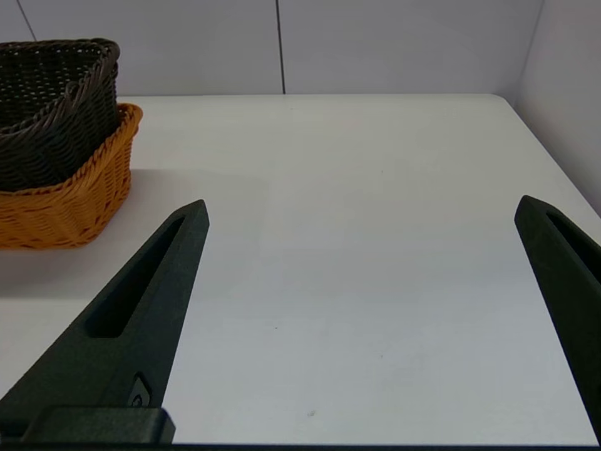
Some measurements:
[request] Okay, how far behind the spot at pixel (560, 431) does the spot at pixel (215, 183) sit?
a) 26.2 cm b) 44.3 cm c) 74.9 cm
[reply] a) 26.2 cm
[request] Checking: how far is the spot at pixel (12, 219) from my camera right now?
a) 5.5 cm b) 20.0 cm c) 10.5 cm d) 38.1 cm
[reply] d) 38.1 cm
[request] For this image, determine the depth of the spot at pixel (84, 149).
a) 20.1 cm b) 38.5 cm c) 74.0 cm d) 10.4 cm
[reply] b) 38.5 cm
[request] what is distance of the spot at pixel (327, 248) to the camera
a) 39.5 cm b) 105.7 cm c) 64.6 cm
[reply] a) 39.5 cm
